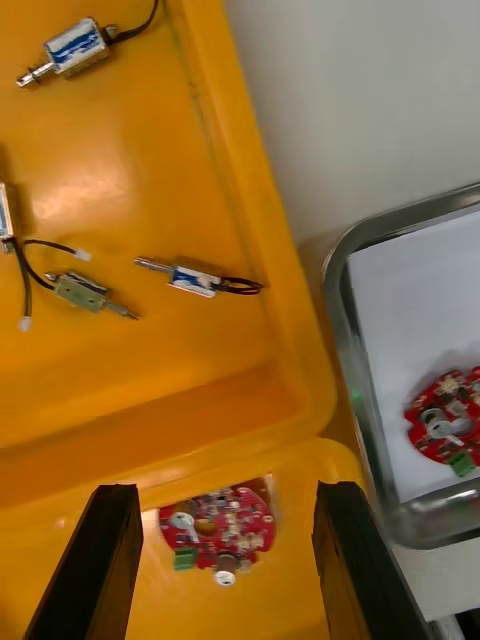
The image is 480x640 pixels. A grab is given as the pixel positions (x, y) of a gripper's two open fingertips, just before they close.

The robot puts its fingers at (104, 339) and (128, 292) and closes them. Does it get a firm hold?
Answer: No

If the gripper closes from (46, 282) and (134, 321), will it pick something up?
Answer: Yes

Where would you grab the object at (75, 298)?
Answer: [[84, 320], [109, 271]]

